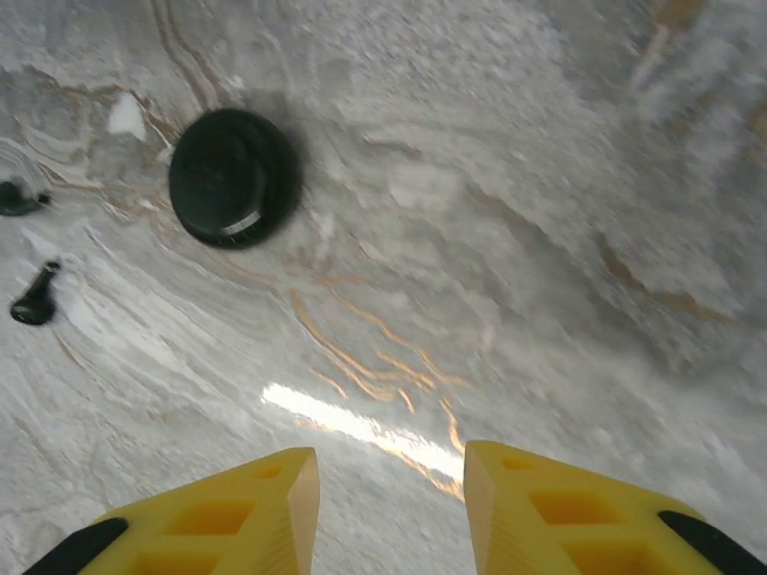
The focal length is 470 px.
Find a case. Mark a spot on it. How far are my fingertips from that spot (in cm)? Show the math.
Where the fingertips would meet: at (390, 464), depth ≈ 9.4 cm
Case: at (231, 177), depth ≈ 15.6 cm
Ahead = object depth - fingertip depth = 15.6 - 9.4 = 6.2 cm
Right of the fingertips ≈ -5.2 cm
Down from the fingertips ≈ -7.2 cm
Straight-line distance = √(ahead² + right² + down²) = √(6.2² + (-5.2)² + (-7.2)²) = 10.8 cm
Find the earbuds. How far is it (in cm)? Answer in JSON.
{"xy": [13, 198], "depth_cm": 21.9}
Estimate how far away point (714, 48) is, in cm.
11.9
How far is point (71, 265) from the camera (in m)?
0.214
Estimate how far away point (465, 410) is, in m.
0.152
